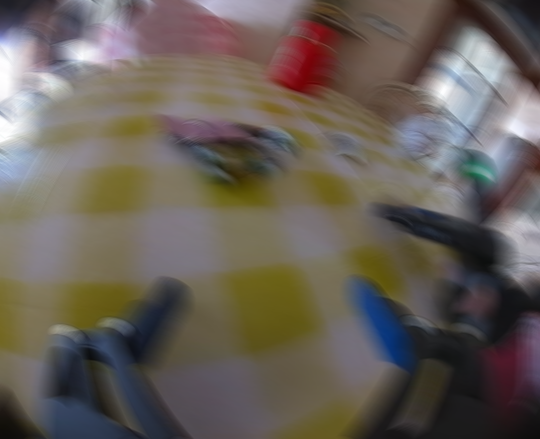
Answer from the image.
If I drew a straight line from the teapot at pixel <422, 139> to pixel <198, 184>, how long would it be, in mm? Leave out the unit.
609
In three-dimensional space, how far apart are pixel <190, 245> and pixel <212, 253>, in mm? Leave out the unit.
17
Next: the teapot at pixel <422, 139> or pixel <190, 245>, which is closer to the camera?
pixel <190, 245>
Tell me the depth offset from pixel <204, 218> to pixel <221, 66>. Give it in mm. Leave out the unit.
362
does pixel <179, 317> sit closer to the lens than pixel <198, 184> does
yes
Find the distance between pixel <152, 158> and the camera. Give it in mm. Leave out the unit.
176
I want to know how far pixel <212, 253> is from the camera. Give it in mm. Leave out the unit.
140
